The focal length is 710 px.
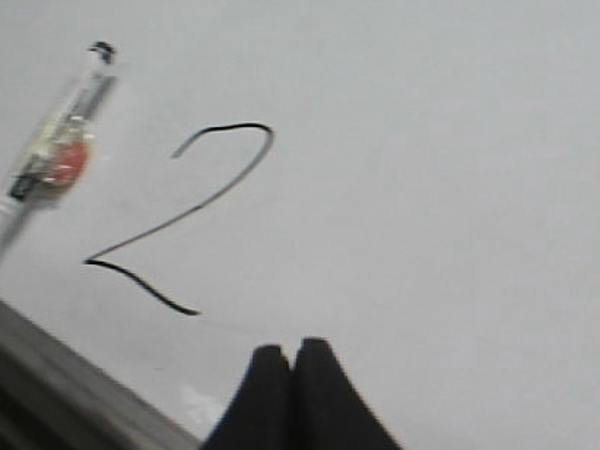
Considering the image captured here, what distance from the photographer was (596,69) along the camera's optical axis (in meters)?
0.31

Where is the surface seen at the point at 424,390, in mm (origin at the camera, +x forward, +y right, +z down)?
(276, 47, 63)

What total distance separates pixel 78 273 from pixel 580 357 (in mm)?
252

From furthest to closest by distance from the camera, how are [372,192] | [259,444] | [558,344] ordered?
[372,192], [558,344], [259,444]

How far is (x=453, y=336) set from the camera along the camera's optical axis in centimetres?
28.1

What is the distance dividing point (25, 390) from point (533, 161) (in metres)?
0.28

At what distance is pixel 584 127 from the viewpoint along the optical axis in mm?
299

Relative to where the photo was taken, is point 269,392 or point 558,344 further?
point 558,344

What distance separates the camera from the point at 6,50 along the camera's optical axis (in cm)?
51.9

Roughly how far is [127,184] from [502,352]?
0.741 ft

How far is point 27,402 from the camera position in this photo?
380 millimetres

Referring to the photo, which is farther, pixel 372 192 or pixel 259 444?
pixel 372 192

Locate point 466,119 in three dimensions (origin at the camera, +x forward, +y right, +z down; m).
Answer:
(0.325, 0.076, -0.048)

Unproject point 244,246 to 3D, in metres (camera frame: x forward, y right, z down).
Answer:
(0.344, -0.027, 0.010)

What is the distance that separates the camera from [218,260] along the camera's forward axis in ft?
1.14

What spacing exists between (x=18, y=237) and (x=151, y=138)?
0.318 ft

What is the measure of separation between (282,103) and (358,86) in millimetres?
43

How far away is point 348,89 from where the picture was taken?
14.31 inches

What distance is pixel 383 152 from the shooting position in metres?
0.34

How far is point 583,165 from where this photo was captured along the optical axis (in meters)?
0.29

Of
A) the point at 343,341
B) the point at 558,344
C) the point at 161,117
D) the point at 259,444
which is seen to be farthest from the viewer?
the point at 161,117

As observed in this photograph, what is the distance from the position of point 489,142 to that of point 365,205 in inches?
2.41
